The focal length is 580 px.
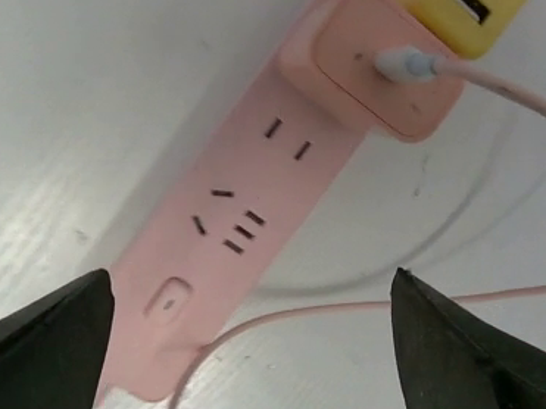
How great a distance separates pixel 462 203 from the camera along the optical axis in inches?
9.49

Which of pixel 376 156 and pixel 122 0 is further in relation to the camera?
pixel 376 156

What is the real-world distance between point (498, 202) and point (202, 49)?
137 mm

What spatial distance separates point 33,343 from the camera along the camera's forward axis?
101 mm

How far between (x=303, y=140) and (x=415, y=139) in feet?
0.166

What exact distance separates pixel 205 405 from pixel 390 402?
0.271 feet

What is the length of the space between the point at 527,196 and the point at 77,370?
198 millimetres

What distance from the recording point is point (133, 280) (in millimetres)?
198

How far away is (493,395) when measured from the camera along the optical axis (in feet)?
0.259

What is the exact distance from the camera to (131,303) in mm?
201

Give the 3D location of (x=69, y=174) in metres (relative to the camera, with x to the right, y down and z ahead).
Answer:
(-0.075, -0.011, 0.214)

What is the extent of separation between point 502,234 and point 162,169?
145 mm

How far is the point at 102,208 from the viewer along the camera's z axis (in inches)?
8.59

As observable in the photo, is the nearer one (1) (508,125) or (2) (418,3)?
(2) (418,3)

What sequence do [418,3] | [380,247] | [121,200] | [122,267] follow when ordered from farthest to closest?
[380,247] → [121,200] → [122,267] → [418,3]

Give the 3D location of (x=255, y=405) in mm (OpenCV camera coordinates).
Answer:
(-8, 86, 246)

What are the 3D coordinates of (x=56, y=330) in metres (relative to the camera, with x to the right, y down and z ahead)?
(-0.042, 0.025, 0.112)

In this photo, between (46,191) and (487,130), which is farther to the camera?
(487,130)

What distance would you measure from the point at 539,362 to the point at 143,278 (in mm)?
140

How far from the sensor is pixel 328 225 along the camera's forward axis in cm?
23.3

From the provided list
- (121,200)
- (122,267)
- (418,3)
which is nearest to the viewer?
(418,3)

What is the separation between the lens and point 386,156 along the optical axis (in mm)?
231

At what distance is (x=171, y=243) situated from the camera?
0.650ft
